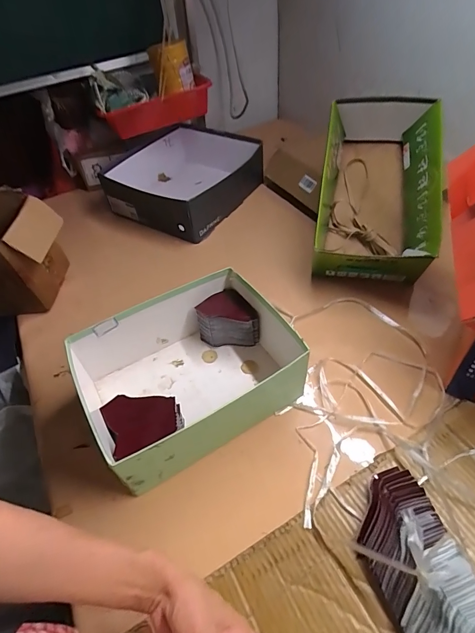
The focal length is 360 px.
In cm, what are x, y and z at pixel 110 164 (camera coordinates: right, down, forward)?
(-37.1, -44.6, 104.7)

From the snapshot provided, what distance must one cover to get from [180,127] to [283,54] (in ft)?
1.734

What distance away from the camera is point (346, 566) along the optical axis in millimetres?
426

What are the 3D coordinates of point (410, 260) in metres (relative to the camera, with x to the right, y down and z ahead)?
(0.307, -0.099, 0.633)

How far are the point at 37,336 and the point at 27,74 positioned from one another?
63.4 centimetres

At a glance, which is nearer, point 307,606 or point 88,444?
point 307,606

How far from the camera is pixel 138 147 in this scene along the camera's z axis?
3.300 feet

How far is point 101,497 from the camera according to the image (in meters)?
0.497

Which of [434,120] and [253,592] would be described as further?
[434,120]

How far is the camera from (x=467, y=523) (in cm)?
44.0

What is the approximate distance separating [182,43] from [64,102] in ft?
1.143

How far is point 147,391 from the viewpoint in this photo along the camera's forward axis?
602 mm

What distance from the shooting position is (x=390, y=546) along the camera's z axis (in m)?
0.400

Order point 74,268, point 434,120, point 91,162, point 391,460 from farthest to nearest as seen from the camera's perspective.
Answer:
point 91,162 → point 74,268 → point 434,120 → point 391,460

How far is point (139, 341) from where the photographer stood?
0.628 m

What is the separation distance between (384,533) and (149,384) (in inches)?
15.76

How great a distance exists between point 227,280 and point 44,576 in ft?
1.510

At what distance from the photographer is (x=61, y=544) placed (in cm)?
34.0

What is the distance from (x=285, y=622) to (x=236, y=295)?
17.90 inches

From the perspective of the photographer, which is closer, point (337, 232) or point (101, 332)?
point (101, 332)

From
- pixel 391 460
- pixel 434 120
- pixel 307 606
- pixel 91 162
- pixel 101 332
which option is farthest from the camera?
pixel 91 162

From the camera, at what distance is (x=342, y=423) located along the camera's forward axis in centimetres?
54.1

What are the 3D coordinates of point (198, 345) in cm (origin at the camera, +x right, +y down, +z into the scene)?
(-7.2, 5.4, 66.8)
